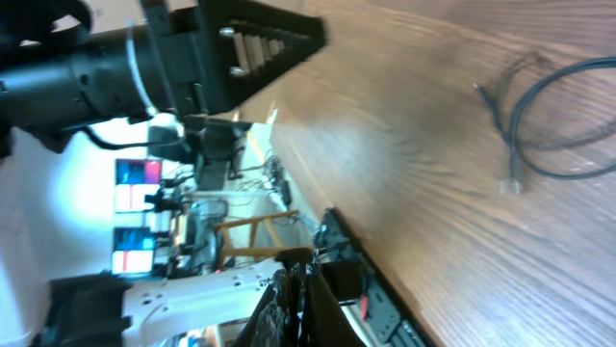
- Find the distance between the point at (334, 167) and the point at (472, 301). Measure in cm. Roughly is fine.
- 34 centimetres
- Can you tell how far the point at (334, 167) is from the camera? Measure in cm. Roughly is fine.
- 63 centimetres
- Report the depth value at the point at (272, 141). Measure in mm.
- 930 millimetres
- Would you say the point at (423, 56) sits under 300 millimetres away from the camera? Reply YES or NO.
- NO
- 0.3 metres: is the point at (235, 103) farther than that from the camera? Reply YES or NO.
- NO
